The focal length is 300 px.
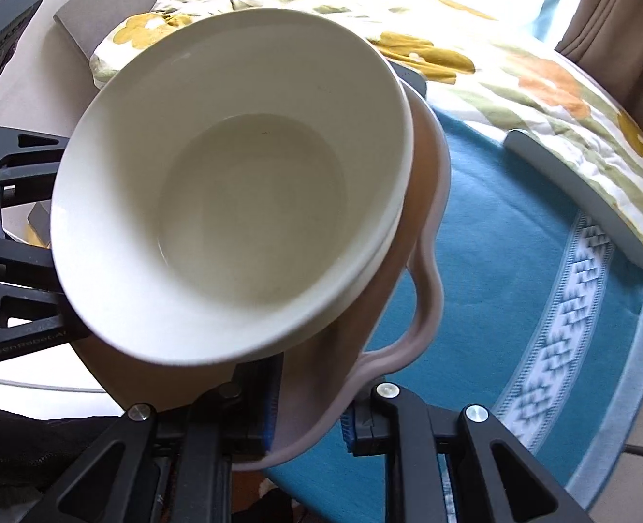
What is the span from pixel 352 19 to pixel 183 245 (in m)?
0.900

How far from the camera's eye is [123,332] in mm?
68

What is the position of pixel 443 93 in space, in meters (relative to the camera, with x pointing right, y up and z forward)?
(0.251, 0.336, 0.496)

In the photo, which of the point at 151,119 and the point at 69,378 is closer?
the point at 151,119

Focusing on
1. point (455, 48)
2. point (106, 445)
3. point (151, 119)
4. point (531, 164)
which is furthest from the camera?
point (455, 48)

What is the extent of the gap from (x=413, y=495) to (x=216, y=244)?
0.104m

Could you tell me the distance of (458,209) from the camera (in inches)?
9.46

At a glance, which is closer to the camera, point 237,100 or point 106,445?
point 106,445

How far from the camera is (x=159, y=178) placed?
0.114 m

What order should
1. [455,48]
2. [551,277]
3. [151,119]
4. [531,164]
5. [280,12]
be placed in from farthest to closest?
[455,48]
[531,164]
[551,277]
[151,119]
[280,12]

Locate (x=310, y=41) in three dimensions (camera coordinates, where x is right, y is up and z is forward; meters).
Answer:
(-0.003, 0.075, 0.082)

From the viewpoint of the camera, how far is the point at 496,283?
21.6cm

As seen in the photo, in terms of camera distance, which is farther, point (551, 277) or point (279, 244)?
point (551, 277)

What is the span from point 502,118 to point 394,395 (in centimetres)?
62.8

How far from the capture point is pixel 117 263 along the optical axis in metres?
0.090

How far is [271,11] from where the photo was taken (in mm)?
73

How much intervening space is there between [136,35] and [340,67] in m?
1.041

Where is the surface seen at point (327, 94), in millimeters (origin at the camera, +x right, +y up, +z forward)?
(3, 60, 95)

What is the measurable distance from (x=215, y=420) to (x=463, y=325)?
0.197 metres

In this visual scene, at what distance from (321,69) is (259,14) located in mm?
31

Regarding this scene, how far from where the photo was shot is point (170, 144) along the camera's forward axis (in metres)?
0.112

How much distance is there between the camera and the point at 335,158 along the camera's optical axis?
0.106 meters

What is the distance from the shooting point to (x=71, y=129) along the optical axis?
863 mm
